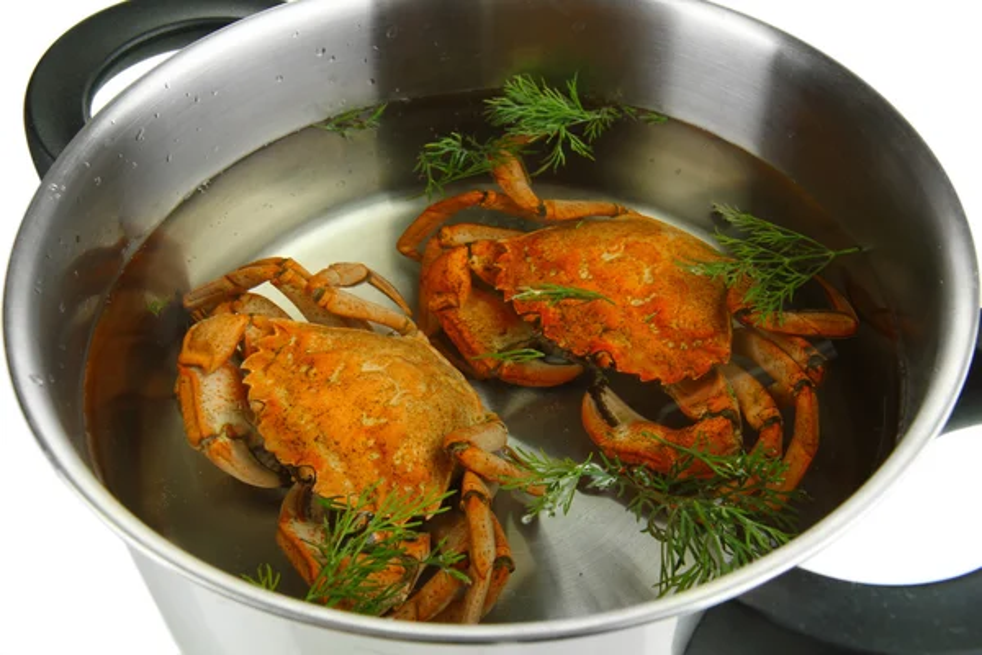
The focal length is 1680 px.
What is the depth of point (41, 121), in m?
0.43
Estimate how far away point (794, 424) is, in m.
0.45
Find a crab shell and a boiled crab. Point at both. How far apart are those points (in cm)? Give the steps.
Crab shell: at (632, 289), depth ≈ 44.5 cm
Boiled crab: at (617, 320), depth ≈ 44.3 cm
Offset across the image ≈ 0.9 cm
Depth offset = 44.5 − 44.3 = 0.2 cm
Distance = √(offset across the image² + depth offset²) = √(0.9² + 0.2²) = 0.9 cm
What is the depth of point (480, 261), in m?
0.46
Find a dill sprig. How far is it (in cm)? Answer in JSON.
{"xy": [681, 506], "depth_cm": 41.9}
